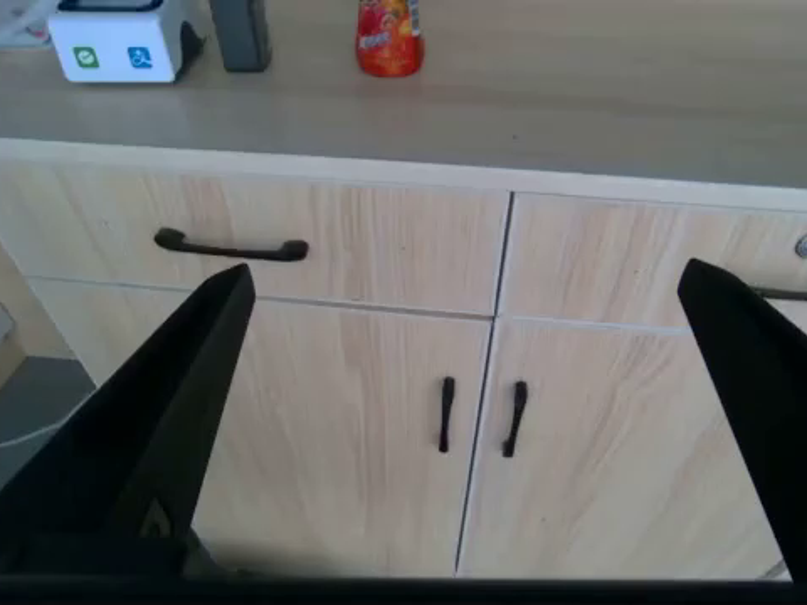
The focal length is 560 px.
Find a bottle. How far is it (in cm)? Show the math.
Pixel: (389, 27)
Edges: (357, 38), (421, 38)
Size in the image = 421 − 357 = 64 px
Actual size ≈ 5.5 cm
Depth = focal length × actual size / size in the image = 560 × 5.5 / 64 = 48.1 cm
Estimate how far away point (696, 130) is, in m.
0.439
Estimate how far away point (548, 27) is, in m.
0.575
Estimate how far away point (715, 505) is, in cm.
72.4
